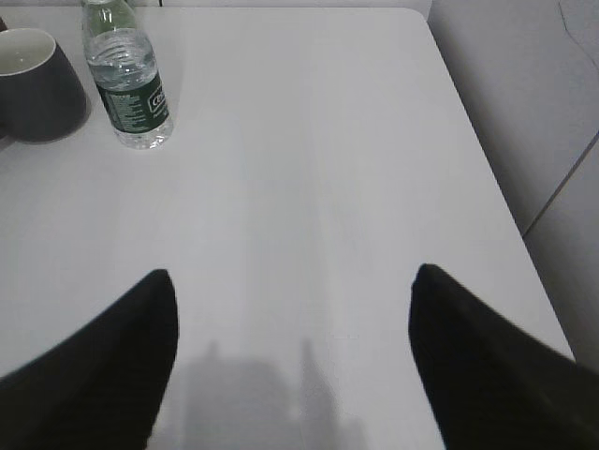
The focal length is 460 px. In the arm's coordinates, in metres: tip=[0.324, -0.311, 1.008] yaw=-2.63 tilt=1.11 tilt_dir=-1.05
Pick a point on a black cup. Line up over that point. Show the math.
Black cup: pixel (42, 94)
Where the gripper would land: below the image
Offset right in the image ~ -0.227 m
Offset up in the image ~ 0.293 m
Image right, in the arm's axes = (cos(yaw), sin(yaw)) = (cos(-2.63), sin(-2.63)) = (-0.872, -0.490)
Image up, in the arm's axes = (-sin(yaw), cos(yaw)) = (0.490, -0.872)
Move = offset right * image right + offset up * image up = -0.227 * (-0.872, -0.490) + 0.293 * (0.490, -0.872) = (0.342, -0.144) m
New position = tip + move = (0.324, -0.311) + (0.342, -0.144) = (0.666, -0.455) m
Length of the move = sqrt(0.342**2 + (-0.144)**2) = 0.371 m
Lined up already (within 0.02 m)? 0.371 >= 0.02, so no
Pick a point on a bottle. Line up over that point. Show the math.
Bottle: pixel (119, 52)
Where the gripper would land: below the image
Offset right in the image ~ -0.146 m
Offset up in the image ~ 0.294 m
Image right, in the arm's axes = (cos(yaw), sin(yaw)) = (cos(-2.63), sin(-2.63)) = (-0.872, -0.490)
Image up, in the arm's axes = (-sin(yaw), cos(yaw)) = (0.490, -0.872)
Move = offset right * image right + offset up * image up = -0.146 * (-0.872, -0.490) + 0.294 * (0.490, -0.872) = (0.271, -0.185) m
New position = tip + move = (0.324, -0.311) + (0.271, -0.185) = (0.595, -0.496) m
Length of the move = sqrt(0.271**2 + (-0.185)**2) = 0.328 m
Lined up already (within 0.02 m)? 0.328 >= 0.02, so no
